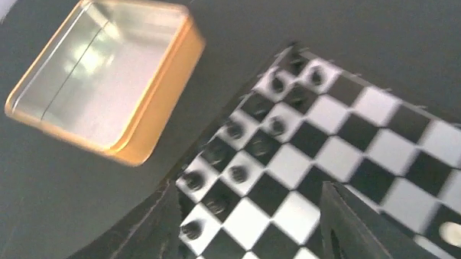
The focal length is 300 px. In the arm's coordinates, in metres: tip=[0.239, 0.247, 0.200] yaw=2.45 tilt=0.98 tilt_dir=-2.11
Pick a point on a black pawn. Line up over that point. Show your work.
Black pawn: pixel (193, 230)
Spot straight below the gripper: (296, 239)
Error right in the image ≈ -0.092 m
Error up in the image ≈ 0.008 m
Image right, in the arm's axes = (cos(yaw), sin(yaw)) = (cos(2.45), sin(2.45)) = (-0.770, 0.638)
Image up, in the arm's axes = (-sin(yaw), cos(yaw)) = (-0.638, -0.770)
Move = error right · image right + error up · image up = -0.092 · (-0.770, 0.638) + 0.008 · (-0.638, -0.770) = (0.066, -0.065) m
Target = tip + move = (0.239, 0.247) + (0.066, -0.065) = (0.305, 0.182) m
Length of the move = √(0.066² + (-0.065)²) = 0.093 m
Lined up to begin with (within 0.02 m)? 0.093 ≥ 0.02, so no
